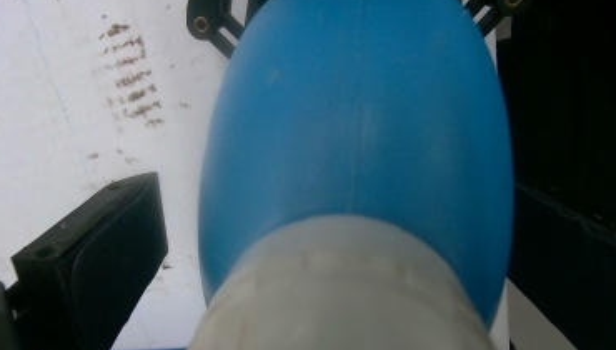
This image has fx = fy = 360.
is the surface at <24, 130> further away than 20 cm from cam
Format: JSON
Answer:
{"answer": true}
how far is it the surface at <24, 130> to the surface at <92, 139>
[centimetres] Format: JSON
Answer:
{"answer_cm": 5.7}
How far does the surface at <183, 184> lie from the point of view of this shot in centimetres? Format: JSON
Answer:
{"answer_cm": 26.8}
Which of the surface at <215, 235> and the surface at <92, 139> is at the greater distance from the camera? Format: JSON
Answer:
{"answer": "surface at <92, 139>"}
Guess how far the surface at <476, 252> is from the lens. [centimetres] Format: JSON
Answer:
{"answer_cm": 7.5}
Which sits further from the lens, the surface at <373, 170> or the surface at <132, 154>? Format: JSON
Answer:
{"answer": "surface at <132, 154>"}
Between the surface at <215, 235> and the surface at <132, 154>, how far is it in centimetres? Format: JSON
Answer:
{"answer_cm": 22.0}
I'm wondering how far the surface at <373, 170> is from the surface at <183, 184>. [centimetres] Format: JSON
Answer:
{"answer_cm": 22.6}
